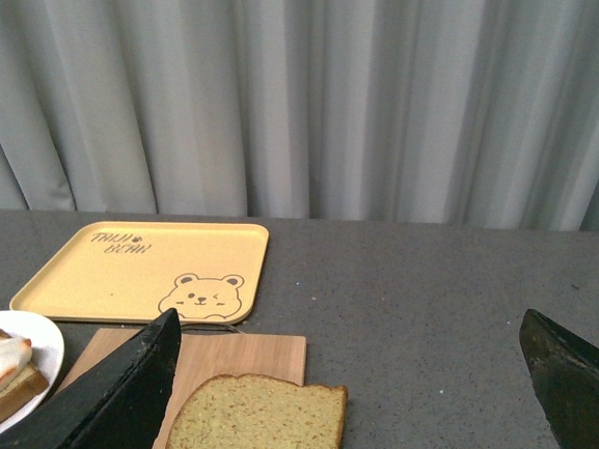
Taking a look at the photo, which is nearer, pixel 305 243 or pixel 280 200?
pixel 305 243

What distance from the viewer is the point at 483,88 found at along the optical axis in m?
0.62

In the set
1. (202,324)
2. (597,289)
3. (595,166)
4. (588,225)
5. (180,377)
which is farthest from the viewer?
(588,225)

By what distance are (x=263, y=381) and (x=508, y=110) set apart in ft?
1.78

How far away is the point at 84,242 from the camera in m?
0.67

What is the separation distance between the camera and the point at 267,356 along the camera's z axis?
1.438 feet

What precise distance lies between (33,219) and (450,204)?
0.73 metres

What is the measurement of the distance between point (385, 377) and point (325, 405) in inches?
3.50

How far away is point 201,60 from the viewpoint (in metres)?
0.59

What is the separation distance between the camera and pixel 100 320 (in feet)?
1.65

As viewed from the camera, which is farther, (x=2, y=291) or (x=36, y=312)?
(x=2, y=291)

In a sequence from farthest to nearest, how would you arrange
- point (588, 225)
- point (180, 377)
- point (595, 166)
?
point (588, 225) → point (595, 166) → point (180, 377)

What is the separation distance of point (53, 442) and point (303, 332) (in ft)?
1.43

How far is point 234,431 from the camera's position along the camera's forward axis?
35.1 cm

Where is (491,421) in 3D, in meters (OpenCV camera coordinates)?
(0.180, 0.185, 0.379)

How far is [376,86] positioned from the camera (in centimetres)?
61.7

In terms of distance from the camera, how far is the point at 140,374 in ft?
0.26

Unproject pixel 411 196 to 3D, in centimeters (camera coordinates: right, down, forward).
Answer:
(19.6, -4.9, 71.9)

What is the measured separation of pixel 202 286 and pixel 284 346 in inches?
6.54

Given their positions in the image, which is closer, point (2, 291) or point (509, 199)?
point (2, 291)

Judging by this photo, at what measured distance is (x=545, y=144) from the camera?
63.9 centimetres

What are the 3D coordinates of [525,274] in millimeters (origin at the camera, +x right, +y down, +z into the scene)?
(323, 71, 580)

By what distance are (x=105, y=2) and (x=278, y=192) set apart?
0.37 meters
